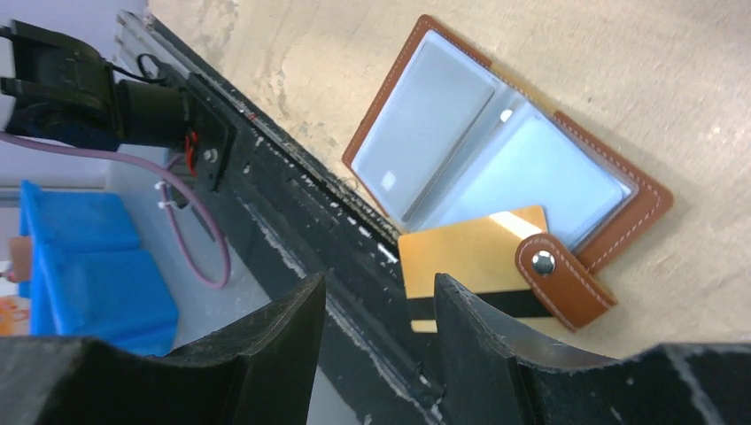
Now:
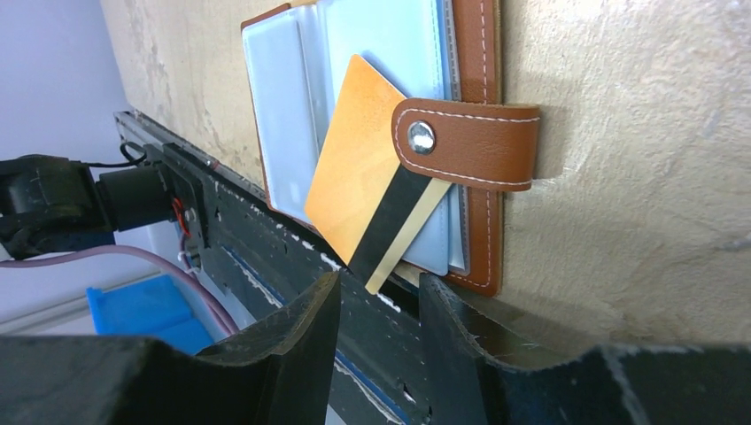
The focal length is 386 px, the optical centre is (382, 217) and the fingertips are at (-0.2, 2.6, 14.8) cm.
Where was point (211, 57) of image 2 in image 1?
[318, 32]
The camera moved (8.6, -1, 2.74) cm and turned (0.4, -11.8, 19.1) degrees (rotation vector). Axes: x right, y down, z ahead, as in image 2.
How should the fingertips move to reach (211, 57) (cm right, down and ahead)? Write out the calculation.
Match in image 1: (318, 32)
Lens distortion: small
Without the rotation = (318, 32) rotated by (-0.4, 11.8, -19.1) degrees = (342, 58)
Parallax in x = 342 − 211 = 131 px
Pixels from centre = 342 − 382 = -40 px
Depth = (focal length × move right − pixels from centre × move ahead) ÷ parallax = (386 × 8.6 − (-40) × 2.74) ÷ 131 = (3319.6 − (-109.6)) ÷ 131 = 3429.2 ÷ 131 = 26.2 cm
Right of the camera ≈ -11.8 cm
Down from the camera ≈ -11.0 cm
From the fingertips = (right, down, depth) − fingertips = (-11.8, -11.0, 26.2) − (-0.2, 2.6, 14.8) = (-11.6, -13.6, 11.4) cm
Would closing now pinch that exact spot? no
